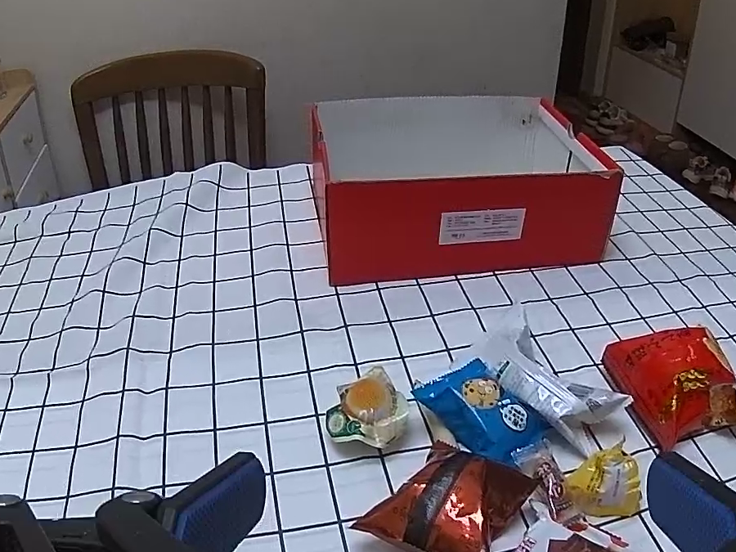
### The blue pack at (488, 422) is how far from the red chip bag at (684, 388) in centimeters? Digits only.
14.6

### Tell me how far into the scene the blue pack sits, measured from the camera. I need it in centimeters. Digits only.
39.8

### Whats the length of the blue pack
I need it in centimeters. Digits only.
7.1

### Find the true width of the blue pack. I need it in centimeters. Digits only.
4.6

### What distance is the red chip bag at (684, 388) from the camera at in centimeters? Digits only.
41.9

